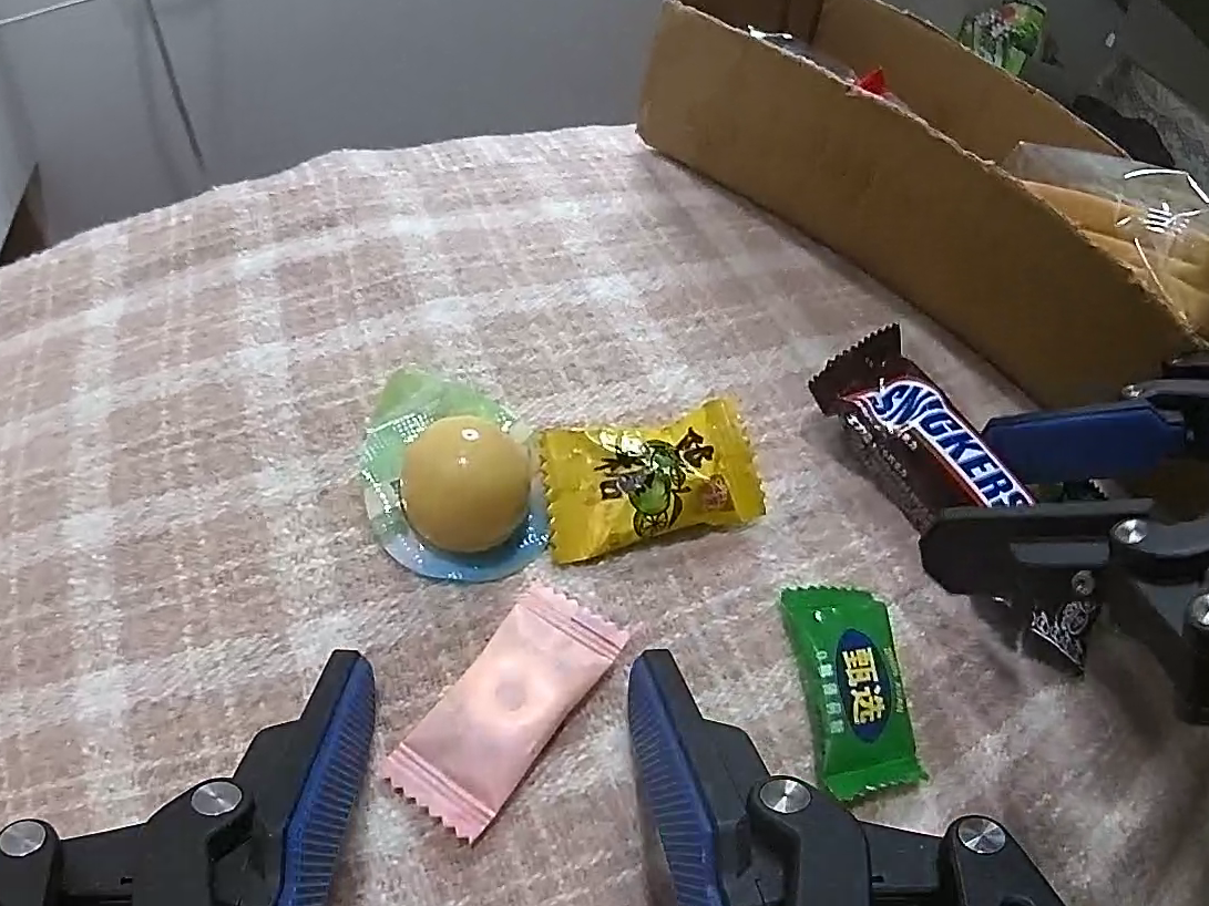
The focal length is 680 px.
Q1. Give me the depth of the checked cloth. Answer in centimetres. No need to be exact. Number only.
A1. 14

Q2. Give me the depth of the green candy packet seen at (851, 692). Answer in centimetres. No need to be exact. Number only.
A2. 11

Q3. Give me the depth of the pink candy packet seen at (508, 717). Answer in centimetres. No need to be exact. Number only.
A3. 11

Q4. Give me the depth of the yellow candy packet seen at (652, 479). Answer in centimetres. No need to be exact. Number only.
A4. 13

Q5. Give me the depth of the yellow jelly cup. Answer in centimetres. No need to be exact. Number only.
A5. 13

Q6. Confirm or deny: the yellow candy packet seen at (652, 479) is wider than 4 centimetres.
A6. nope

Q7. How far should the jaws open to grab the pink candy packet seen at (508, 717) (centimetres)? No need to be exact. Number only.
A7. 2

